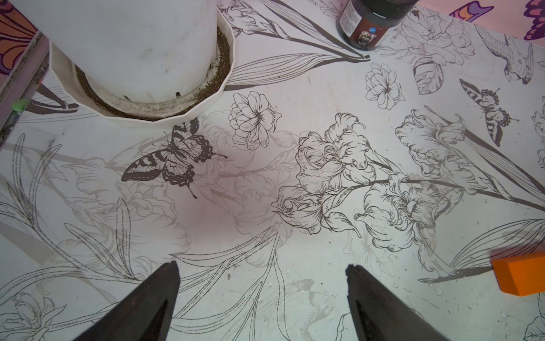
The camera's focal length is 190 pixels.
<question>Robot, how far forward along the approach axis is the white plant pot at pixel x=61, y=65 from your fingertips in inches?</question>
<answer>approximately 5.2 inches</answer>
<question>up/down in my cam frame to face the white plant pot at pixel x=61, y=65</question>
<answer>up</answer>
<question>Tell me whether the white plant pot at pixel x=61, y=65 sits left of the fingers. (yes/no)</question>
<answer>yes</answer>
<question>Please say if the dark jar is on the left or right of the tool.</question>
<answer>right</answer>
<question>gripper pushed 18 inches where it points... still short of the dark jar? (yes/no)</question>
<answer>no</answer>
